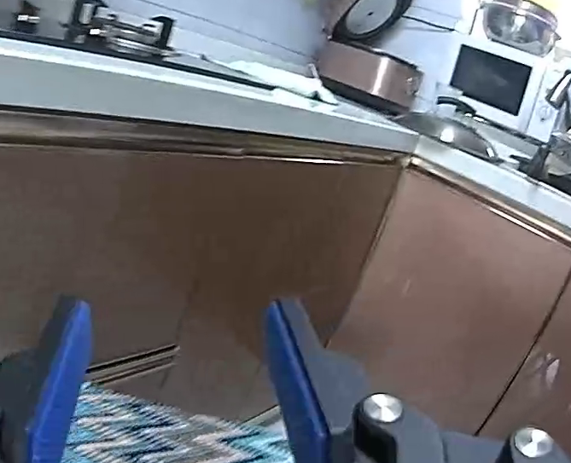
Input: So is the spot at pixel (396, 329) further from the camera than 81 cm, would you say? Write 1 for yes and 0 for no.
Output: 1
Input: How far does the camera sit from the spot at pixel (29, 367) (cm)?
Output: 9.0 cm
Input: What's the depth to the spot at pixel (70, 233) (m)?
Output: 0.498 m
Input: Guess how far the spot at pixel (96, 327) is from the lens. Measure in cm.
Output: 60.1 cm
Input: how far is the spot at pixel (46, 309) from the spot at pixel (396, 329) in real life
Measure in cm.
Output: 87.0 cm
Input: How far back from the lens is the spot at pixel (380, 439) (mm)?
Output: 84 mm
